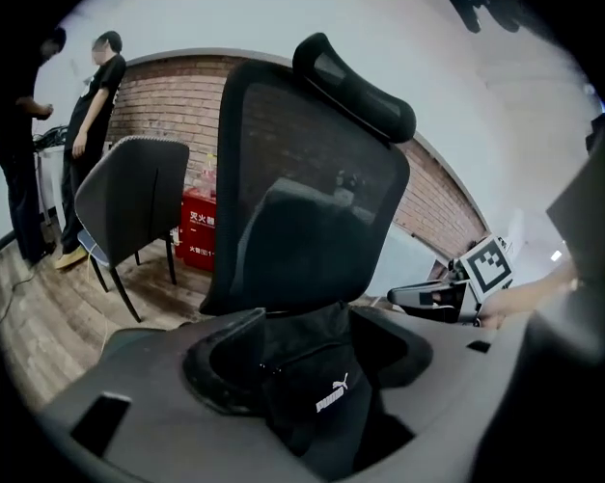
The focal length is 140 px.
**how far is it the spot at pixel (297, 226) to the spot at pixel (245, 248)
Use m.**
About 0.107 m, straight-line.

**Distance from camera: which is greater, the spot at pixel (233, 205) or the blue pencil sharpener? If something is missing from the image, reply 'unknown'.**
unknown

